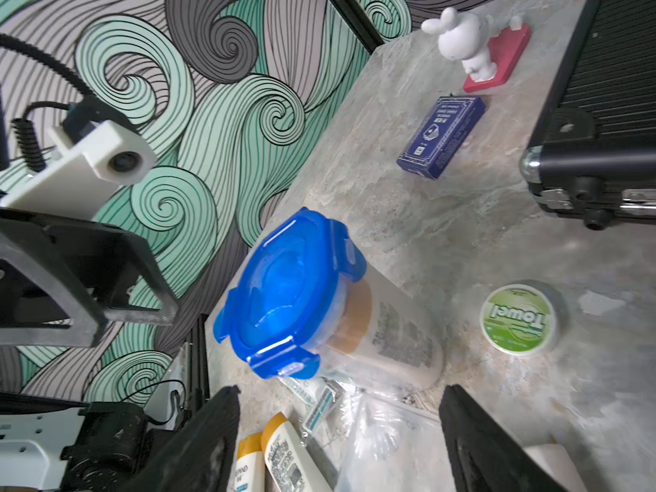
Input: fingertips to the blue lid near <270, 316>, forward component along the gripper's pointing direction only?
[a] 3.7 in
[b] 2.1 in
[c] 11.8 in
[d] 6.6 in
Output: b
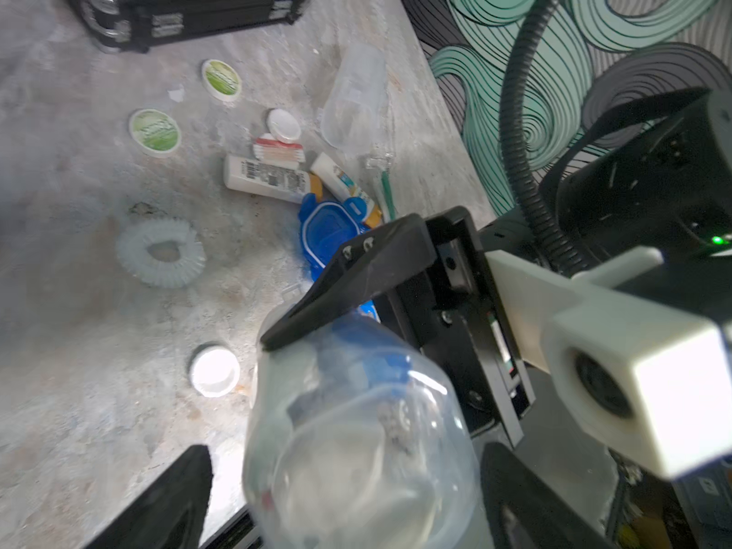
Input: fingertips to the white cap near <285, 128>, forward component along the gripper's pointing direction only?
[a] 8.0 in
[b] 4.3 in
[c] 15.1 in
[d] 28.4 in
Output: c
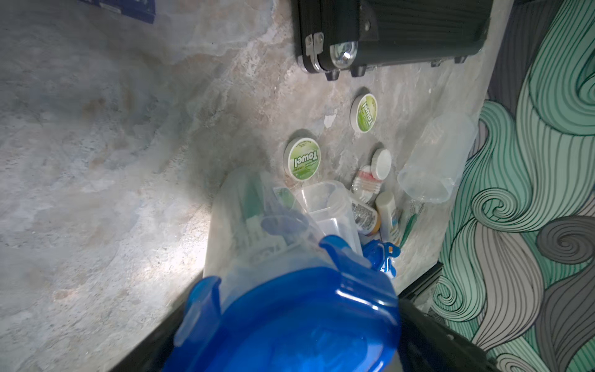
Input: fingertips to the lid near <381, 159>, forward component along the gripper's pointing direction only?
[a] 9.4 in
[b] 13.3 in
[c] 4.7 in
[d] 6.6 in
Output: a
